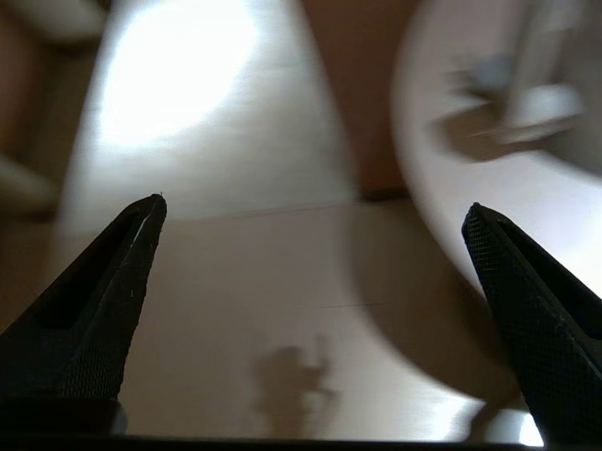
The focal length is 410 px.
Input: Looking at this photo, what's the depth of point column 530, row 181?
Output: about 34.6 cm
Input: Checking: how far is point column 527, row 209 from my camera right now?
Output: about 33.6 cm
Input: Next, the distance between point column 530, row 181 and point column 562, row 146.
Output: about 3.4 cm
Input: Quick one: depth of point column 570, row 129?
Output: about 31.5 cm
